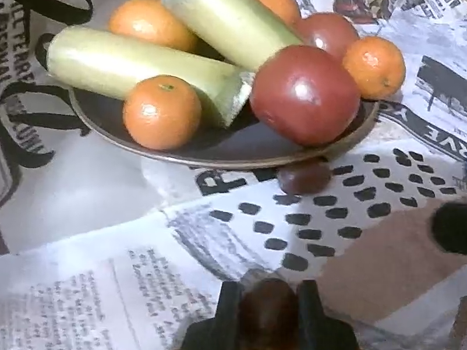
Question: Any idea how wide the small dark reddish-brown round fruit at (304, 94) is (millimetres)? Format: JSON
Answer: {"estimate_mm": 46}

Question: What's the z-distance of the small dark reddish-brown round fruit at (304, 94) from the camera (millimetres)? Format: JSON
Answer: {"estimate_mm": 144}

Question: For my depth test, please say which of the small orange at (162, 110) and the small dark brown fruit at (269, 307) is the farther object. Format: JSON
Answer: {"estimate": "small orange"}

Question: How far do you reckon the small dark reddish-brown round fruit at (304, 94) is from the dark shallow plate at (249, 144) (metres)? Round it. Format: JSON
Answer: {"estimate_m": 0.05}

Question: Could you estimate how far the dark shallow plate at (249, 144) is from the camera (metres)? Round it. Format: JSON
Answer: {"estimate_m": 0.18}

